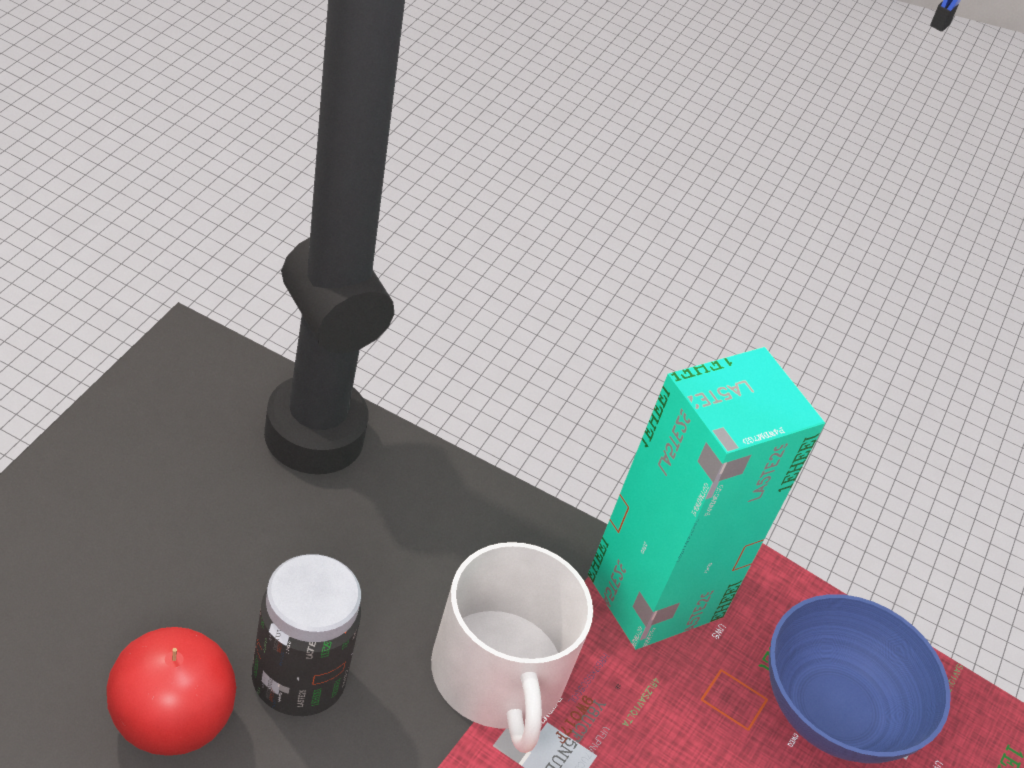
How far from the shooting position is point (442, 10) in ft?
9.11

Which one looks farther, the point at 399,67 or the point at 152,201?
the point at 399,67

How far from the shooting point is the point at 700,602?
1.04 meters

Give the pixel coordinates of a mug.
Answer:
(513,621)

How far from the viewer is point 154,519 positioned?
3.430 ft

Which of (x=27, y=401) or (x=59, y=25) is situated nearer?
(x=27, y=401)

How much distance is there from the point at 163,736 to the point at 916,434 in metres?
1.61

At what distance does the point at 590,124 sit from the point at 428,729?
1793mm

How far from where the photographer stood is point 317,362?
40.70 inches

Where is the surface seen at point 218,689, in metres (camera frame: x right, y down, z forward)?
(-0.172, 0.179, 0.902)

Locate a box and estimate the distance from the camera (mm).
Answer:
(702,494), 930 mm

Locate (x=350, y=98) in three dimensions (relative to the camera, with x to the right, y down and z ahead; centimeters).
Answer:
(-9.1, -16.1, 86.9)

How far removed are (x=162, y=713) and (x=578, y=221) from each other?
1.66 metres

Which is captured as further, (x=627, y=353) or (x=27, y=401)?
(x=627, y=353)

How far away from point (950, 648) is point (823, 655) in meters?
1.03

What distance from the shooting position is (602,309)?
232.5cm

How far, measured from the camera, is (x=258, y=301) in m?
2.19

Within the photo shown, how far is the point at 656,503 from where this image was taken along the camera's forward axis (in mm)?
980

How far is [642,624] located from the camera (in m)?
1.03
